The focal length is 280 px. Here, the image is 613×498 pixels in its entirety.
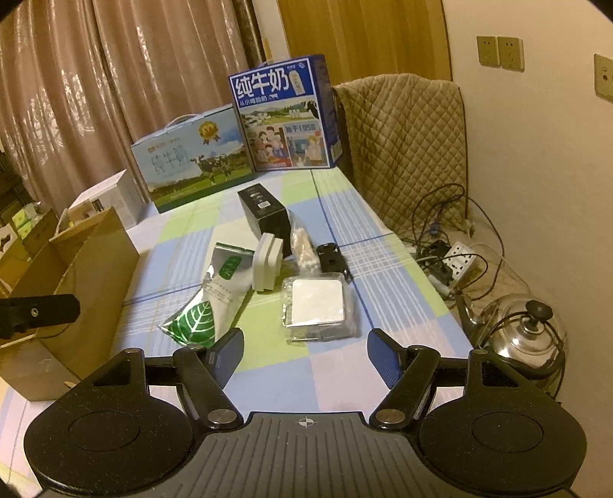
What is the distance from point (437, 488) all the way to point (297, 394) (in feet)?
0.811

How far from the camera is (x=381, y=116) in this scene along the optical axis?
2.260ft

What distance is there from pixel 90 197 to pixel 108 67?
110.2 cm

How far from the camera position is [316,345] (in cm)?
30.6

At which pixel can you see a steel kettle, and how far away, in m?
(525, 337), 0.382 m

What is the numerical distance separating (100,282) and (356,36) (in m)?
0.826

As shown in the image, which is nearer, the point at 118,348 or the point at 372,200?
the point at 118,348

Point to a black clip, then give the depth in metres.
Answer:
(330, 256), 0.384 metres

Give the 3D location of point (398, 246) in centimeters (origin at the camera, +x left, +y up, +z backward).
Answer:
(-13.6, 2.8, -40.5)

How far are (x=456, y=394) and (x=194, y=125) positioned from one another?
2.289ft

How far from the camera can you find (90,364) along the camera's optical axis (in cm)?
29.2

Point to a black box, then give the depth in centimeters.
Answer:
(264, 213), 39.4 centimeters

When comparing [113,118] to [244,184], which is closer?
[244,184]

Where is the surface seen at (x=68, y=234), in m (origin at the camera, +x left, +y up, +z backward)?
(0.509, 0.066, -0.453)

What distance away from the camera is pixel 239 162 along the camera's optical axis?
0.667 m

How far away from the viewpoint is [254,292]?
0.392 m

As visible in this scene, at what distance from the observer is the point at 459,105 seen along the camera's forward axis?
27.18 inches

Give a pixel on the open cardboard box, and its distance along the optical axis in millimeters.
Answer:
[95, 264], 372 millimeters

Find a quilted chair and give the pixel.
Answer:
(406, 146)

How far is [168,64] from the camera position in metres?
1.129

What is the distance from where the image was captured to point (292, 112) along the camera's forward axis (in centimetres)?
59.4

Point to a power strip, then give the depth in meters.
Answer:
(457, 256), 0.691 meters

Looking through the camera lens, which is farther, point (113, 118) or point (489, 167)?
point (113, 118)
